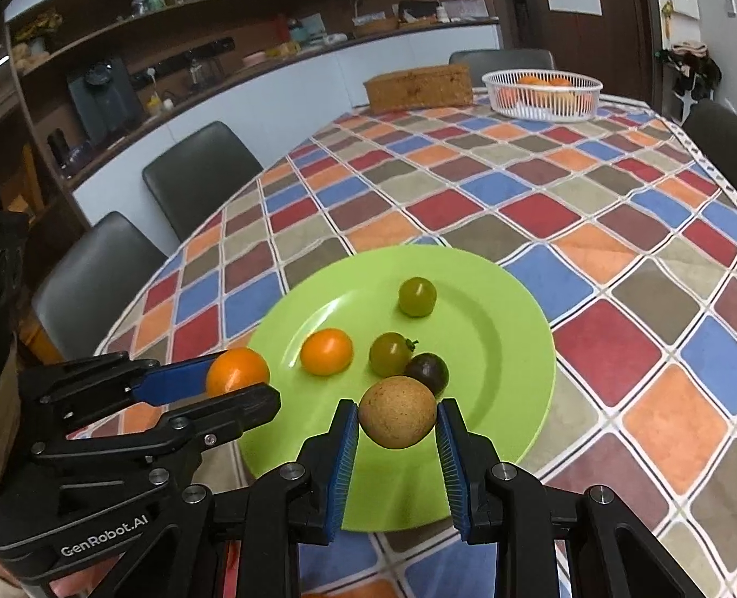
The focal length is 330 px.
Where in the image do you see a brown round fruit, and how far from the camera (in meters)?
(397,412), 0.105 meters

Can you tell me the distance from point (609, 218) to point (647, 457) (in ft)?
0.80

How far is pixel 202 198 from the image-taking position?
0.91 metres

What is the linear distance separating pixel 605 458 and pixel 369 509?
13.2 cm

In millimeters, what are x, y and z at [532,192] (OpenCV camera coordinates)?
(181, -123, 328)

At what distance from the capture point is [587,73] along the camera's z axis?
1339mm

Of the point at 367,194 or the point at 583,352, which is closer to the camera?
the point at 583,352

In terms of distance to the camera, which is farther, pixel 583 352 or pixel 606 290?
pixel 606 290

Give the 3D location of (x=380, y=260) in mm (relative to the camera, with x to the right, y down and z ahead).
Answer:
(10, -32, 277)

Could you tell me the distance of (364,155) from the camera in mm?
536

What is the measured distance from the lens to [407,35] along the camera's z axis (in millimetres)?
1324

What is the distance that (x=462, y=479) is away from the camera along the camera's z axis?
74 millimetres

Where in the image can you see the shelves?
(143, 21)

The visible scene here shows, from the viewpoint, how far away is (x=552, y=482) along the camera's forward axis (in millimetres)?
137

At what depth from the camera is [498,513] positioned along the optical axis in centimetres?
6.2

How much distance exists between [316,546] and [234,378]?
4.20 inches

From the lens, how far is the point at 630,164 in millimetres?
335

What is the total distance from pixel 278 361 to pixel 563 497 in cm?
21.1

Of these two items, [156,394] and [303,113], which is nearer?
[156,394]
